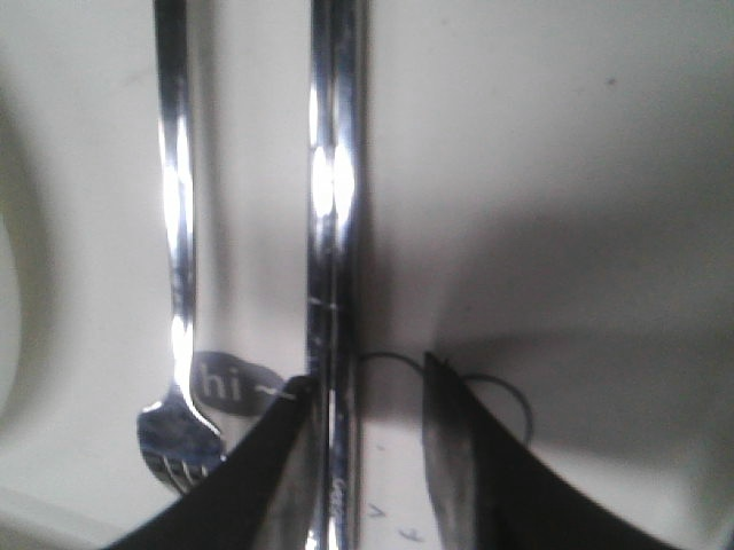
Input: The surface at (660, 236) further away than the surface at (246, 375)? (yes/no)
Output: No
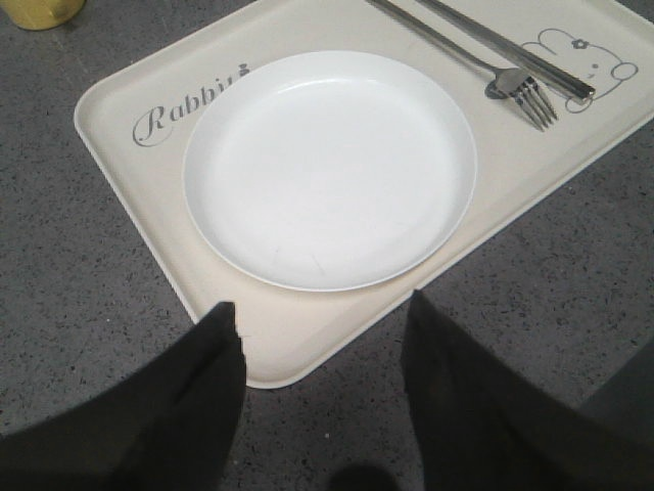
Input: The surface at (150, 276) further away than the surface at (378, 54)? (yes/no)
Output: No
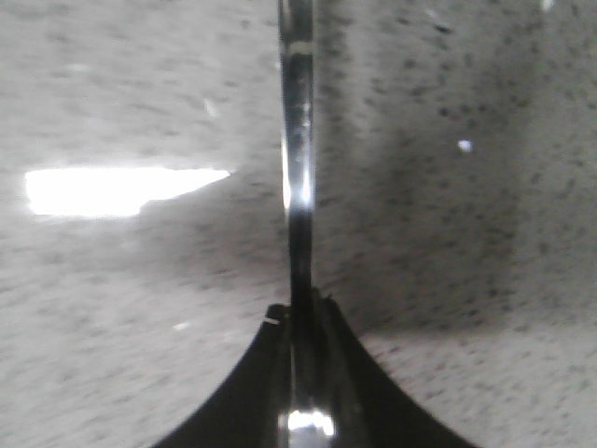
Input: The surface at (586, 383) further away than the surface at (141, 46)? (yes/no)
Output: Yes
